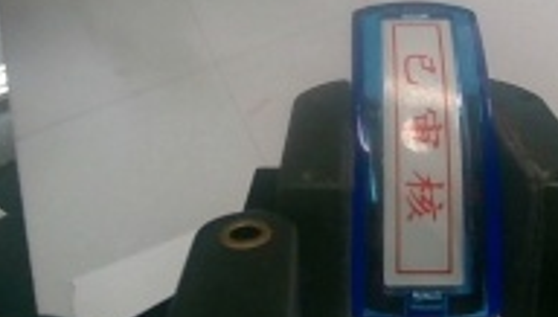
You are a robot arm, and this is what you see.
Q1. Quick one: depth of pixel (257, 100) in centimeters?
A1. about 32.3 cm

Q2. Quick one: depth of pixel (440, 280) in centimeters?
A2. about 8.1 cm

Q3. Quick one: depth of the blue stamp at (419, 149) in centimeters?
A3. about 8.4 cm

